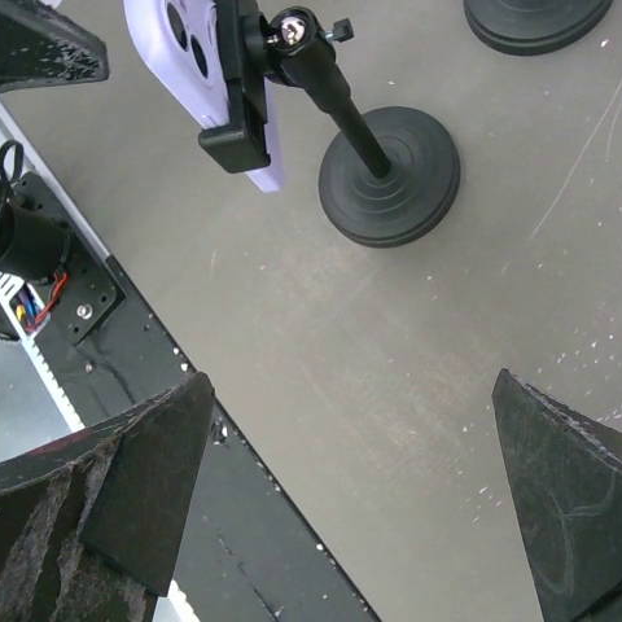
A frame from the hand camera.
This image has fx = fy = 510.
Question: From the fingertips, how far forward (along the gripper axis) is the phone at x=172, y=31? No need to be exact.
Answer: Around 4 inches

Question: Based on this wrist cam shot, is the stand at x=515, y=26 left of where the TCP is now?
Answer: No

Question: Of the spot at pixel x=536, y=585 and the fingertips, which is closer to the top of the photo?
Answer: The fingertips

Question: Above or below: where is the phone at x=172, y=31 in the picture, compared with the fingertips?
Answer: Above

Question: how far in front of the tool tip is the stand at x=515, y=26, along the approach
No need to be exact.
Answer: Around 13 inches

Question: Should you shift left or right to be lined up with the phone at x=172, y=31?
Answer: Left

